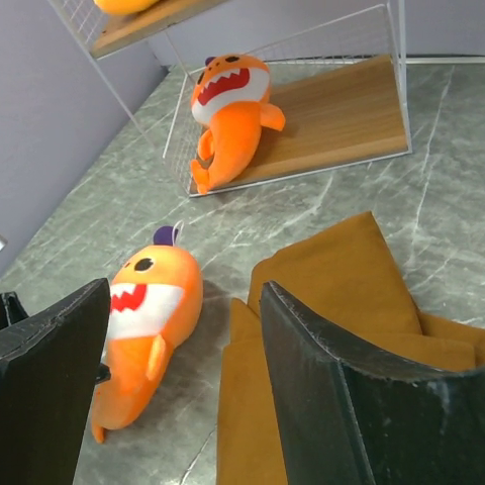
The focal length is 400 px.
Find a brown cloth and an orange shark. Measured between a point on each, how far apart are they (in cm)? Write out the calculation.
Brown cloth: at (343, 272), depth ≈ 34.2 cm
Orange shark: at (230, 100), depth ≈ 52.9 cm
Gap in the image plane ≈ 22.9 cm
Depth gap = 52.9 - 34.2 = 18.7 cm
Straight-line distance = √(gap in the image plane² + depth gap²) = √(22.9² + 18.7²) = 29.6 cm
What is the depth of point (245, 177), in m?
0.552
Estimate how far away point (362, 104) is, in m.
0.526
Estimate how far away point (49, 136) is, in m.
0.741
